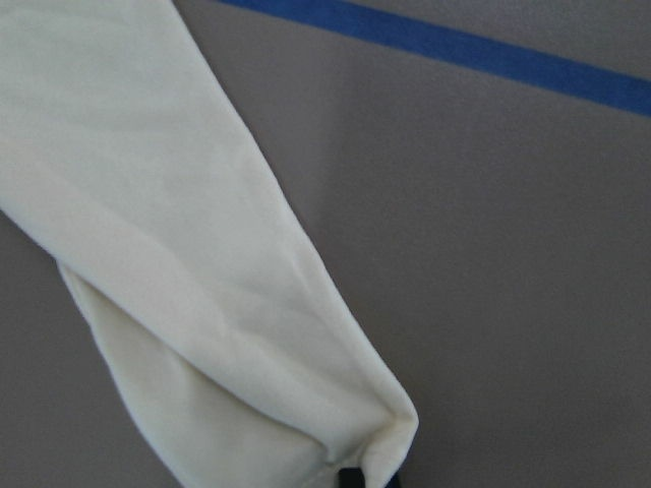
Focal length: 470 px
Q: The spot at pixel (x=616, y=262) — depth? No need to be exact.
A: 14 cm.
Q: From this vantage point, how far off is the spot at pixel (x=518, y=18)? No need to be exact.
A: 14 cm.
Q: What's the straight distance from the spot at pixel (x=616, y=262) over to the spot at pixel (x=518, y=18)? No need to be exact.
A: 8 cm.
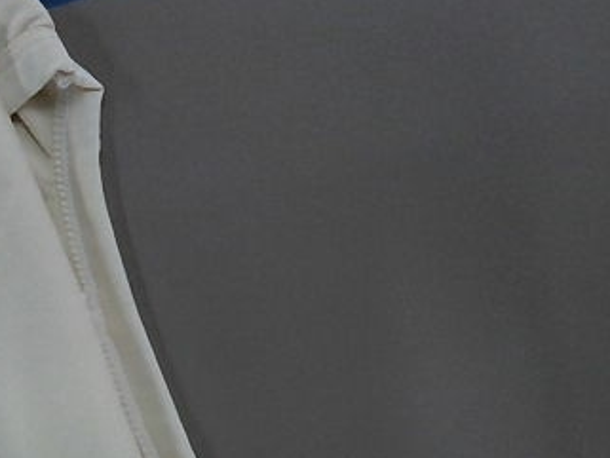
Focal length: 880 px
Q: The spot at pixel (x=12, y=314) — depth? No need to be exact.
A: 27 cm.
Q: From this vantage point, how far off is the spot at pixel (x=75, y=97)? No need to be exact.
A: 28 cm.
Q: What's the straight distance from the spot at pixel (x=280, y=88) over to the spot at pixel (x=12, y=314)? No need to be exact.
A: 11 cm.
